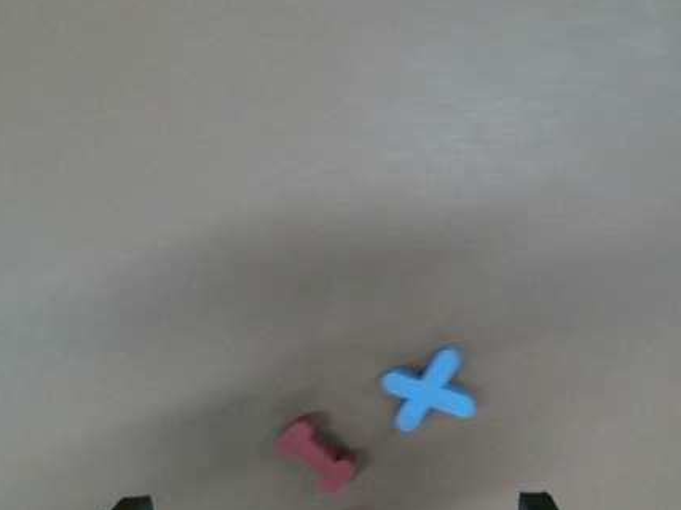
Measure the straight-line distance from the point at [342, 509] to the point at [546, 388]. [centimetres] Roughly is fine. Answer in JSON.

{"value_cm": 10}

For this image, is the point at [619, 243] less than 10 cm away from the camera? Answer in JSON.

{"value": false}

Depth reading at the point at [104, 18]? [centimetres] Roughly is fine. Answer in JSON.

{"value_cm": 24}

What's the range from the camera to the point at [342, 509]? [centimetres] Roughly is fine. Answer in JSON.

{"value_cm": 25}

how far away is the point at [618, 380] from the camera in this shot
[centimetres] Roughly is fine. Answer in JSON.

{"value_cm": 24}

